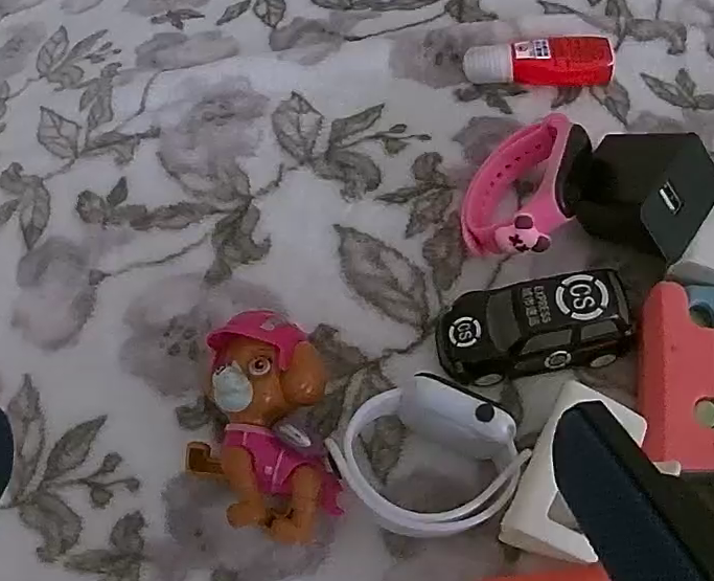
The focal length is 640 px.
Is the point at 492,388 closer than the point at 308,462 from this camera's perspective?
No

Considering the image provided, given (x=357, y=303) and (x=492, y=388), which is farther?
(x=357, y=303)

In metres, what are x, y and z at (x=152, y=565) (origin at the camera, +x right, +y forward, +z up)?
(-0.070, 0.208, -0.101)

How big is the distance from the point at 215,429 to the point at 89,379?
62 millimetres

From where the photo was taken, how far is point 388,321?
247 mm

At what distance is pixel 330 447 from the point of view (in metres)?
0.20

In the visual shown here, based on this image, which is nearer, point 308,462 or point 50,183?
point 308,462

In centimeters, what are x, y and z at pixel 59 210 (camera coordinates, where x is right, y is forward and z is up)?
(-15.1, 30.0, 3.9)

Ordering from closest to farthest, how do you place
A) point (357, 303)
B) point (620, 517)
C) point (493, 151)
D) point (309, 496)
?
point (620, 517) < point (309, 496) < point (357, 303) < point (493, 151)

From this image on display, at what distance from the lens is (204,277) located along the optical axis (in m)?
0.27

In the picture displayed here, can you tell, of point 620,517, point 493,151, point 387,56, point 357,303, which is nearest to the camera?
point 620,517

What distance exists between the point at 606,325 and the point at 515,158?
0.09 m

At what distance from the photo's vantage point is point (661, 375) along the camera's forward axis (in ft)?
0.66

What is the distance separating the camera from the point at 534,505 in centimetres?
17.9

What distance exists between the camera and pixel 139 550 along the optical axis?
212 millimetres

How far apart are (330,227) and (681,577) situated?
0.716 ft

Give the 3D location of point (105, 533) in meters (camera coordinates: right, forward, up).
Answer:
(-0.091, 0.216, -0.093)

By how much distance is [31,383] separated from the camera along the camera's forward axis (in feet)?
0.82

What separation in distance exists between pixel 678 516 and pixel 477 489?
137 millimetres

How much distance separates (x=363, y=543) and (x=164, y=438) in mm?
85

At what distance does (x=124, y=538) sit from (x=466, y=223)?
0.579ft

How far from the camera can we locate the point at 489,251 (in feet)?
0.80

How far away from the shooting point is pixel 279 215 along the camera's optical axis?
279mm
